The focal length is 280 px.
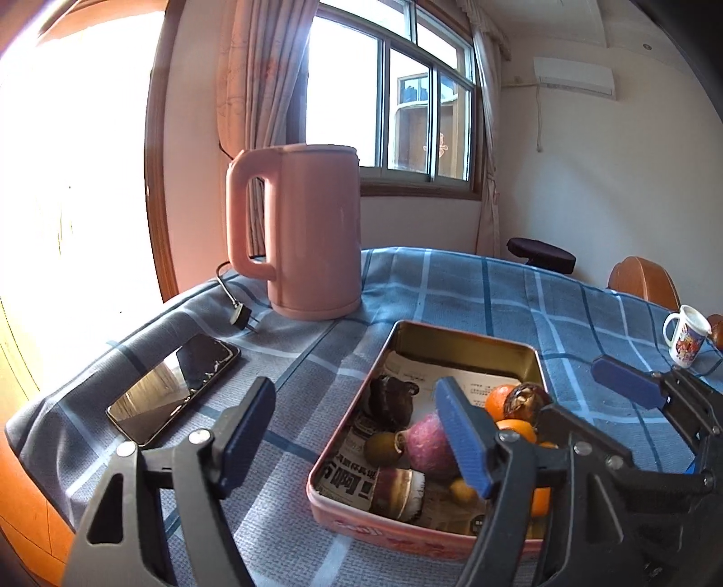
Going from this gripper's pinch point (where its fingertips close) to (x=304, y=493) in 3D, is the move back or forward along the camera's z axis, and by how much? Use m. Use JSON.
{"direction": "forward", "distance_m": 0.020}

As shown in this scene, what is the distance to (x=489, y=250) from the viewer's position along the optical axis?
221.4 cm

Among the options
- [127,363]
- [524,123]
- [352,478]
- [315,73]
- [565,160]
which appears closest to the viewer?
[352,478]

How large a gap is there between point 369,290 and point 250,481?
33.8 centimetres

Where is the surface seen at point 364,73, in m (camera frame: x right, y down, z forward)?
(0.059, -1.255, 1.071)

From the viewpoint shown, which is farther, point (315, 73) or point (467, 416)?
point (315, 73)

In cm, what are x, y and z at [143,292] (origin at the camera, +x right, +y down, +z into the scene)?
(-78.5, -6.2, 81.5)

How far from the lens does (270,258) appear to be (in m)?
0.343

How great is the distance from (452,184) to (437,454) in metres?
2.137

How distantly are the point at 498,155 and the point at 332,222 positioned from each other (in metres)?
2.581

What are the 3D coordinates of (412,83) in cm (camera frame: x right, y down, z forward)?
(37.9, -144.9, 130.7)

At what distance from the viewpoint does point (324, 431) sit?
20.0 centimetres

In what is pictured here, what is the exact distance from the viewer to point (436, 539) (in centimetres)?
9.3

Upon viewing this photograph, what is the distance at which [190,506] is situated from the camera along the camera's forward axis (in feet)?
0.153

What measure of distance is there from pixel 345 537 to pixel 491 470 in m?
0.119

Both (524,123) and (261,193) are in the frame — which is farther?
(524,123)

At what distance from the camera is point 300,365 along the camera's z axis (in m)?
0.263

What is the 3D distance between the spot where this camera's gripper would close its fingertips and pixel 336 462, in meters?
0.078

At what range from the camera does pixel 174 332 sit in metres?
0.279

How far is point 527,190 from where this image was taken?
198.1 cm

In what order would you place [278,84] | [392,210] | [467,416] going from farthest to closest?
[392,210] → [278,84] → [467,416]

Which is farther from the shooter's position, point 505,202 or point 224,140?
point 505,202

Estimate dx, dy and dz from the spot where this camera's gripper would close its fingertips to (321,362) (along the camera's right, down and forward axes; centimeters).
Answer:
(-3.2, 1.9, 14.1)

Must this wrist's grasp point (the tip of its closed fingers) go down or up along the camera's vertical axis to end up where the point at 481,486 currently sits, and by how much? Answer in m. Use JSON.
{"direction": "down", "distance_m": 0.018}

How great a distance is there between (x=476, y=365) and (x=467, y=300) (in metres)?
0.152

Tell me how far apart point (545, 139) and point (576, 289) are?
7.665 feet

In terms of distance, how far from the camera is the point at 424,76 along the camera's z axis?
1334mm
